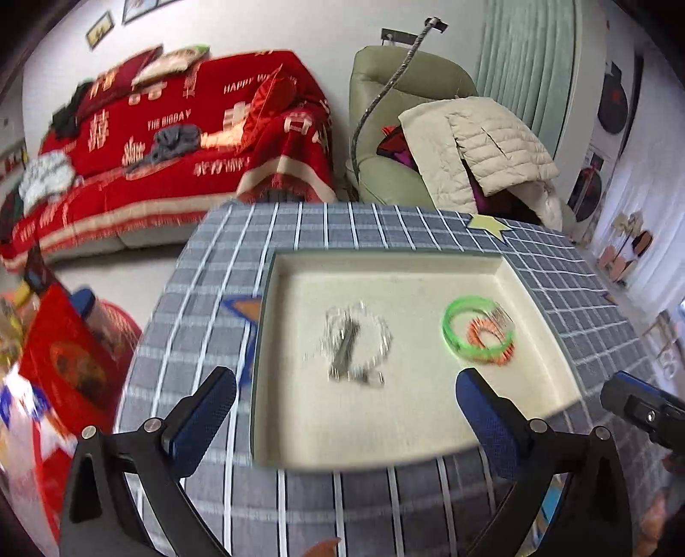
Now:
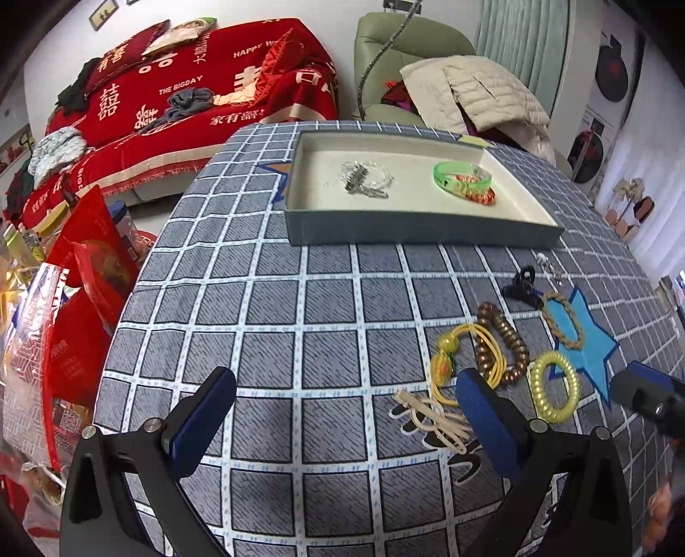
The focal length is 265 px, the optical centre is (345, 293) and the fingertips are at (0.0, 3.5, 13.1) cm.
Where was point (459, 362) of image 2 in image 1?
out of view
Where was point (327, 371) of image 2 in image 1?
out of view
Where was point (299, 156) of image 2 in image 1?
[272, 295]
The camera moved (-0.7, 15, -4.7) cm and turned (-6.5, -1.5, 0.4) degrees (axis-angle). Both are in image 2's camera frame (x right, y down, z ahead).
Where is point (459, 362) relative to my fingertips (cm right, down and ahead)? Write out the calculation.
Same point in image 1: out of view, so can't triangulate
Depth ≈ 15.7 cm
Right of the camera ≈ 7.4 cm
Down from the camera ≈ 4.5 cm
From the fingertips = (right, down, depth) - fingertips = (7.4, 4.5, 15.7) - (0.0, 3.5, 13.1) = (7.4, 1.0, 2.6) cm
If I closed now, would that point be between the fingertips? no
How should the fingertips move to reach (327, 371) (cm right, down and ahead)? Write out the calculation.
Same point in image 1: out of view, so can't triangulate
Depth ≈ 15.1 cm
Right of the camera ≈ -1.1 cm
Down from the camera ≈ 4.6 cm
From the fingertips = (right, down, depth) - fingertips = (-1.1, 4.6, 15.1) - (0.0, 3.5, 13.1) = (-1.1, 1.1, 2.0) cm
If I closed now, would that point be between the fingertips? no
